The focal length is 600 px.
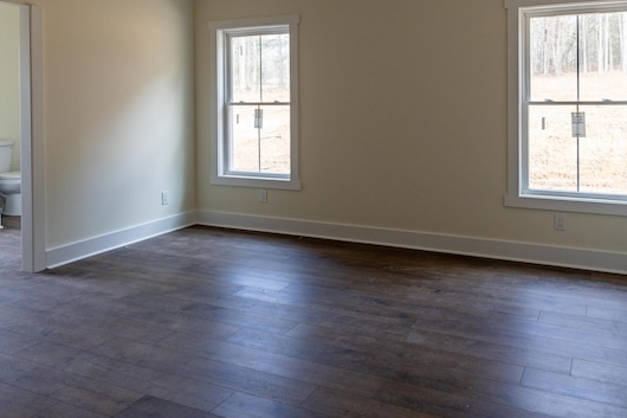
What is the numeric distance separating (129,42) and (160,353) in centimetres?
333

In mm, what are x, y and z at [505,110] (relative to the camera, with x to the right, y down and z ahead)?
(1557, -796, 4857)

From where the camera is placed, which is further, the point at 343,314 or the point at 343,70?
the point at 343,70

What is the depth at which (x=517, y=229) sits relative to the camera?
4.92m

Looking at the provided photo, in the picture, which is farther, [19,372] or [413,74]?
[413,74]

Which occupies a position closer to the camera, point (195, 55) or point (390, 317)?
point (390, 317)

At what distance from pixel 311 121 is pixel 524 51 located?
6.48 feet

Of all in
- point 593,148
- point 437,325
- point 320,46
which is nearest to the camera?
point 437,325

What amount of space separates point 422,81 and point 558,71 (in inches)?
42.3

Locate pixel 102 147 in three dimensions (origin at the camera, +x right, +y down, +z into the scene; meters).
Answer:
(-1.84, -0.53, 5.14)

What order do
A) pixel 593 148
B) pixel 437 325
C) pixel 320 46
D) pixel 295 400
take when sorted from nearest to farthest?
pixel 295 400, pixel 437 325, pixel 593 148, pixel 320 46

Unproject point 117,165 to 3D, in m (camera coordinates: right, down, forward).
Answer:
(-1.77, -0.39, 5.34)

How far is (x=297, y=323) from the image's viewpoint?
346cm

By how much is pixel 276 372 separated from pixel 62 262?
271 cm

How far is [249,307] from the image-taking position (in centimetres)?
375

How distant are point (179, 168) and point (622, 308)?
4219 mm

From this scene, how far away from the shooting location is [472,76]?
16.2 feet

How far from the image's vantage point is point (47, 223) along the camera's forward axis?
4.65 metres

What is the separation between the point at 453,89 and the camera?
502 cm

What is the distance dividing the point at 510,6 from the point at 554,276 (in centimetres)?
213

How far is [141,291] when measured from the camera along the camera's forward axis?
4080mm

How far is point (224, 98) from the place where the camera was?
6.21 m

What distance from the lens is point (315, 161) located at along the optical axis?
18.8 feet
